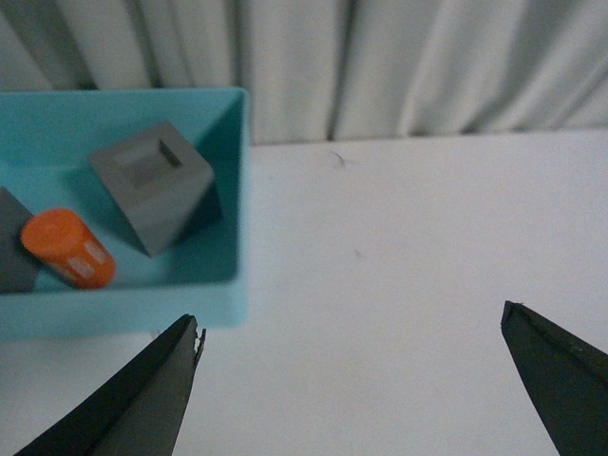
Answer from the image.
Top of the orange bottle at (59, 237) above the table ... 3.2 inches
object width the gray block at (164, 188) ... 3.5 inches
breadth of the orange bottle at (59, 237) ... 1.8 inches
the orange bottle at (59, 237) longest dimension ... 3.4 inches
